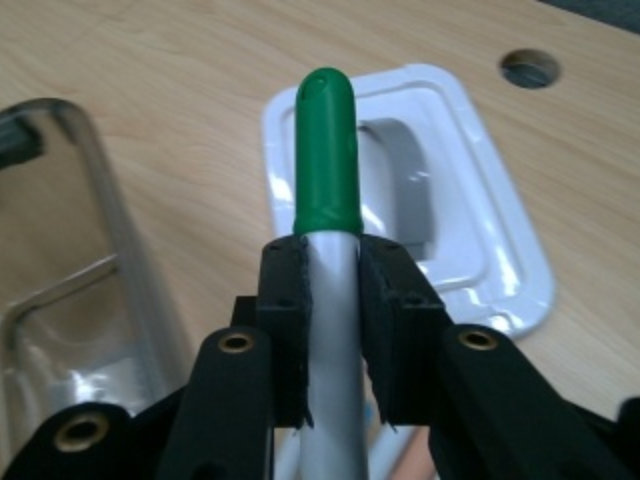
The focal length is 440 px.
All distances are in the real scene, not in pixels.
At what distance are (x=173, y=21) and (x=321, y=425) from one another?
0.476 meters

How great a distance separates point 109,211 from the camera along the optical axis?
0.185 meters

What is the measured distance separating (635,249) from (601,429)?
0.292m

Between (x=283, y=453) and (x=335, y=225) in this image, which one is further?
(x=283, y=453)

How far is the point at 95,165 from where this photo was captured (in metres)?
0.197

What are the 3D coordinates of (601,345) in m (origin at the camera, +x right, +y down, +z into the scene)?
(0.169, 0.064, 0.272)

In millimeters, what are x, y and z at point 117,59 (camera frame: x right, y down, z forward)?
(-206, -183, 426)

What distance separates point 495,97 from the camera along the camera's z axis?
0.369m

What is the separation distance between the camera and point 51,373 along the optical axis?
279 millimetres

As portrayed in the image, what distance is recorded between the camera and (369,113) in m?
0.361

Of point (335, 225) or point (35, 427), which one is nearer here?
point (335, 225)

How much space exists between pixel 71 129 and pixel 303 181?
0.172m

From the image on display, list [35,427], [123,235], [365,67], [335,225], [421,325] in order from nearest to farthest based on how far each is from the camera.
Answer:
1. [421,325]
2. [335,225]
3. [123,235]
4. [35,427]
5. [365,67]

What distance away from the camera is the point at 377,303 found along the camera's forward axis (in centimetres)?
8.3

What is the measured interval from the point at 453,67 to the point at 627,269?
0.212 m

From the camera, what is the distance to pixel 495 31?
15.99 inches

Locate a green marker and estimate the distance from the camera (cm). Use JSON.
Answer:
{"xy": [327, 151], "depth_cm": 10.4}

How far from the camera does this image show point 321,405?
0.085 meters
